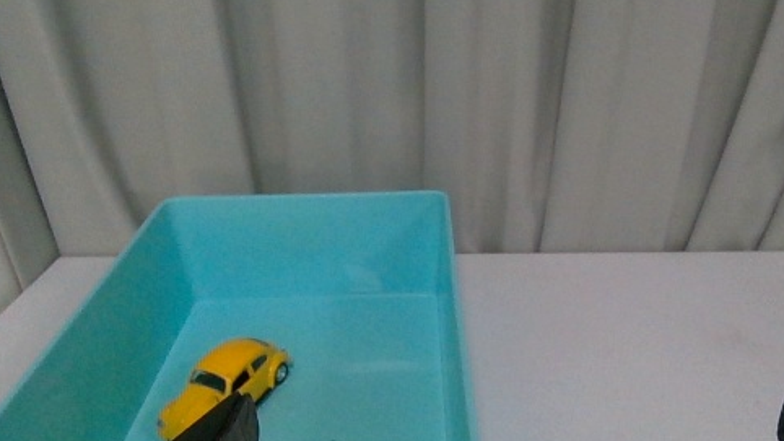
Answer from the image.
<question>Are the jaws nearer the toy car at (223, 378) or the blue box at (461, 368)?</question>
<answer>blue box</answer>
